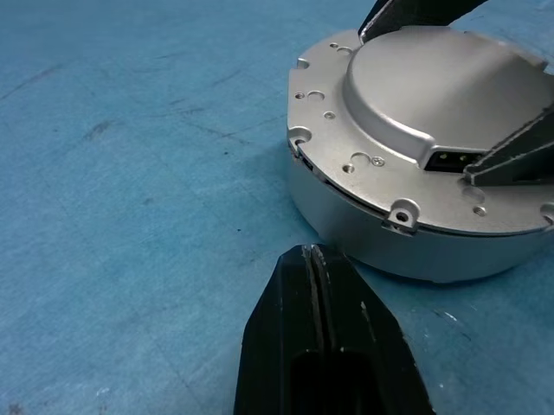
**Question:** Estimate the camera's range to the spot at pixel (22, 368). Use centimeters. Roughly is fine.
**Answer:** Close to 9 centimeters.

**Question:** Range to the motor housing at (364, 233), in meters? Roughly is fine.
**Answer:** The motor housing at (364, 233) sits about 0.09 meters away.

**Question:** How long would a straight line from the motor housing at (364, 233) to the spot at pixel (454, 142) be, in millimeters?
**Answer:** I get 31 millimeters.

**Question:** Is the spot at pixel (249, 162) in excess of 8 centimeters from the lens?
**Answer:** Yes

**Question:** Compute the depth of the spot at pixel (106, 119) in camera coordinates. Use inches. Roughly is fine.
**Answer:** Looks like 6 inches.

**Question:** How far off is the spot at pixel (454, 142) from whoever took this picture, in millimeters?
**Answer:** About 83 millimeters.

